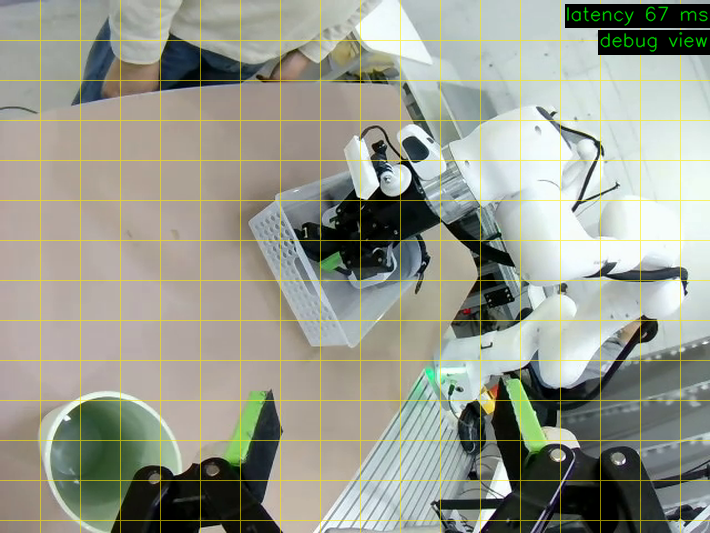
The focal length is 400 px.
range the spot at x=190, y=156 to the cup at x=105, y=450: 359 mm
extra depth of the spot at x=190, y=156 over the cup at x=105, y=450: 172 mm
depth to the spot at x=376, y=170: 424 mm
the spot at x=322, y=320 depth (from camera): 513 mm
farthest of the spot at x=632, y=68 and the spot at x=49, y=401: the spot at x=632, y=68
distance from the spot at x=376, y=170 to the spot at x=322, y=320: 203 mm
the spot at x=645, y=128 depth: 2195 mm
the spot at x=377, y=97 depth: 941 mm
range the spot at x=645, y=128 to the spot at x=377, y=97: 2414 mm
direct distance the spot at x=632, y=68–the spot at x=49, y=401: 3249 mm
